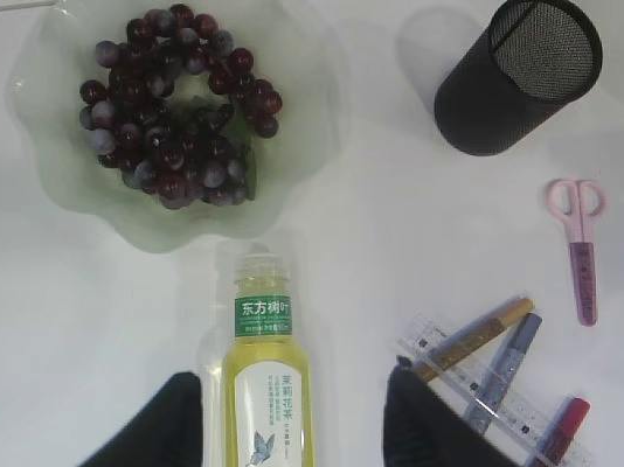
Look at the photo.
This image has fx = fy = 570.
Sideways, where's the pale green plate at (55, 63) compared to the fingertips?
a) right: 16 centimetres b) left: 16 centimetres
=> b
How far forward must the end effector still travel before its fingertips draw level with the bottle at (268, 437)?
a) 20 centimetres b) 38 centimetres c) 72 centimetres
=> a
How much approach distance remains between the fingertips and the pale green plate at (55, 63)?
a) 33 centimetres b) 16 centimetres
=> a
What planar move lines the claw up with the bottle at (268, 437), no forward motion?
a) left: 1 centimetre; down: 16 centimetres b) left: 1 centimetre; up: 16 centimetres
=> a
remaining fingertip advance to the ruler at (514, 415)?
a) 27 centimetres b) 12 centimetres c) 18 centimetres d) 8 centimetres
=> a
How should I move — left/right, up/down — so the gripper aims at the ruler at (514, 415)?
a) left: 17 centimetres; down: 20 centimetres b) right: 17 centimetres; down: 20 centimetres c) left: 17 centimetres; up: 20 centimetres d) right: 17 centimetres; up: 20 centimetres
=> b
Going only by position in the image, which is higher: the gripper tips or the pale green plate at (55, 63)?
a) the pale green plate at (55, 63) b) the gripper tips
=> a
